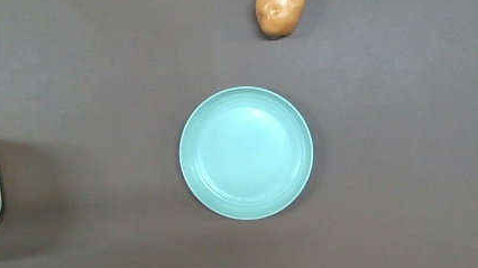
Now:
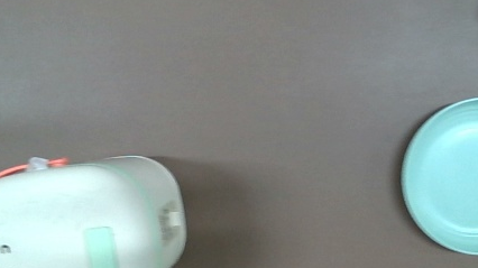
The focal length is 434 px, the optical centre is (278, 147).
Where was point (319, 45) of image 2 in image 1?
[113, 42]
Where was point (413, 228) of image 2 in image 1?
[194, 198]
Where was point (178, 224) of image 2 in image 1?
out of view
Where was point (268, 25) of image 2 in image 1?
[70, 24]
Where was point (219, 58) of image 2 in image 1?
[29, 52]
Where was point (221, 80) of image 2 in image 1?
[31, 71]
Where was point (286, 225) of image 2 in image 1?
[90, 196]
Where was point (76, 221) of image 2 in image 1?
out of view
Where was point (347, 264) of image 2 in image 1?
[142, 229]
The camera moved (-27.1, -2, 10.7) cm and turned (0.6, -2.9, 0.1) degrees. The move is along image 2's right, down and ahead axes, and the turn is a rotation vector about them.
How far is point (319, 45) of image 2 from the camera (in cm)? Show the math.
Same point in image 1: (113, 42)
Lens distortion: small
With the camera's turn undone = (113, 42) rotated by (-0.6, 2.9, -0.1) degrees = (138, 49)
Shift in x = 138 − 319 = -181 px
Pixels from centre = 138 − 278 = -140 px
Depth = (focal length × move right − pixels from centre × move ahead) / shift = (434 × (-27.1) − (-140) × 10.7) / (-181) = (-11761.4 − (-1498)) / (-181) = -10263.4 / (-181) = 56.7 cm
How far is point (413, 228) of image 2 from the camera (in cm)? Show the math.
Same point in image 1: (194, 198)
Lens distortion: small
With the camera's turn undone = (194, 198) rotated by (-0.6, 2.9, -0.1) degrees = (217, 202)
Shift in x = 217 − 413 = -196 px
Pixels from centre = 217 − 278 = -61 px
Depth = (focal length × move right − pixels from centre × move ahead) / shift = (434 × (-27.1) − (-61) × 10.7) / (-196) = (-11761.4 − (-652.7)) / (-196) = -11108.7 / (-196) = 56.7 cm
